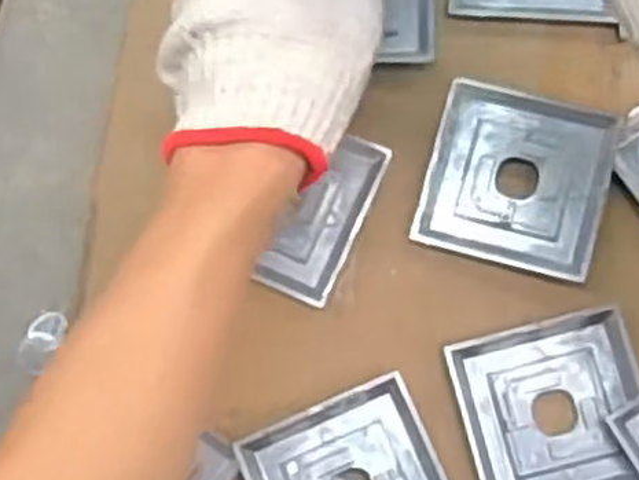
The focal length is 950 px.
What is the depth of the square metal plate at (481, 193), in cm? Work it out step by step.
Edge pixels: (430, 157), (605, 202)
Real size: about 9.3 cm
Apparent size = sqrt((605 - 430)^2 + (202 - 157)^2) = 181 px
Distance from the camera = focal length * real size / apparent size = 950 * 9.3 / 181 = 48.8 cm
